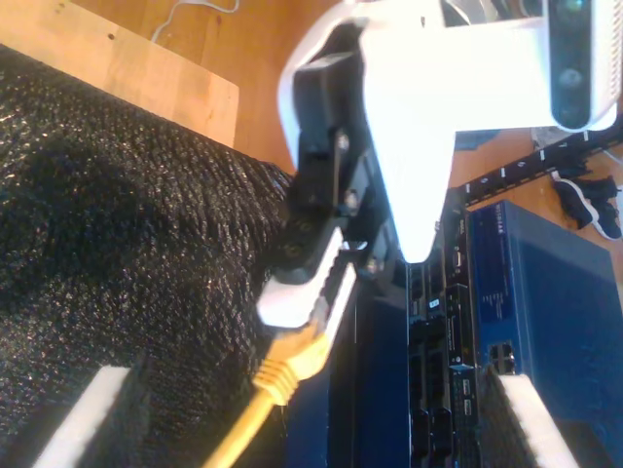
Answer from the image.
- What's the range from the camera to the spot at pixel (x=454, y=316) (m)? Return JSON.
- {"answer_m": 0.582}
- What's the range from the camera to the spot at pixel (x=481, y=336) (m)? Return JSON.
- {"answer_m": 0.559}
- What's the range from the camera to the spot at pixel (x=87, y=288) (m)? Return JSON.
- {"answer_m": 0.527}
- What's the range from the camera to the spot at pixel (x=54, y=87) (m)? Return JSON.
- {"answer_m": 0.552}
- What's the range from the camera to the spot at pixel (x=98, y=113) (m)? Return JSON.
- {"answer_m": 0.574}
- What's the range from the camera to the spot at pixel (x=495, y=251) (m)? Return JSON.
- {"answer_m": 0.572}
